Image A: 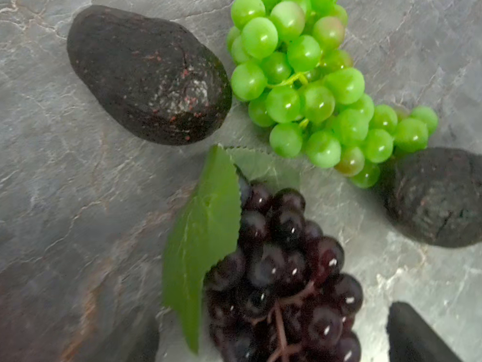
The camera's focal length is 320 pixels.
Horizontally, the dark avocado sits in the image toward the left.
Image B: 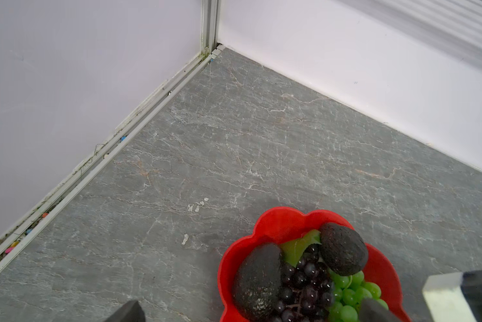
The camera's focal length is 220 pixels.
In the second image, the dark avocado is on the right.
